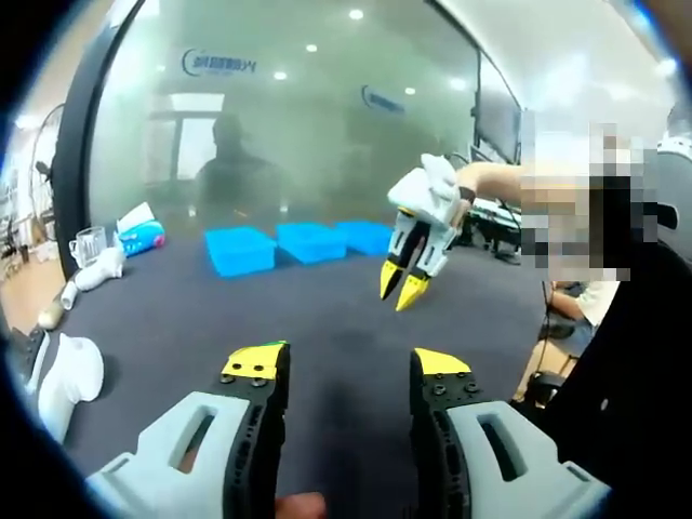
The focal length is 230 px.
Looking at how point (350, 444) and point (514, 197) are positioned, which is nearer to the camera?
point (350, 444)

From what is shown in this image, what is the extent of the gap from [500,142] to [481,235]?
16.96 inches

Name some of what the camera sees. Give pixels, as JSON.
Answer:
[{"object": "hazy glass wall", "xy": [303, 130]}]

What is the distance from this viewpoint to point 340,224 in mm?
662

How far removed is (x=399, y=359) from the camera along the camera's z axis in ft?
0.723

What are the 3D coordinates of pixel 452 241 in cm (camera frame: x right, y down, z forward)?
(12.8, -1.2, 27.7)

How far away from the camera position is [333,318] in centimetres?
28.6

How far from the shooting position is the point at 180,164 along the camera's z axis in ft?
1.502

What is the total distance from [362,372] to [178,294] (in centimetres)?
28.9

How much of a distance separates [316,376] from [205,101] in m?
0.695

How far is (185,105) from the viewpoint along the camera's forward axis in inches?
15.81

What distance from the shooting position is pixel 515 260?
616 millimetres

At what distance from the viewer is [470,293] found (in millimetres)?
393

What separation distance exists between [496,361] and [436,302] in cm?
15.6

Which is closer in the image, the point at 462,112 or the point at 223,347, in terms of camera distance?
the point at 223,347

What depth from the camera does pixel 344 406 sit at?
0.158 metres

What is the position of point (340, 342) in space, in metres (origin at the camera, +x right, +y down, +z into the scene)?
(-0.015, 0.102, 0.242)

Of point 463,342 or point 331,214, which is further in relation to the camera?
point 331,214
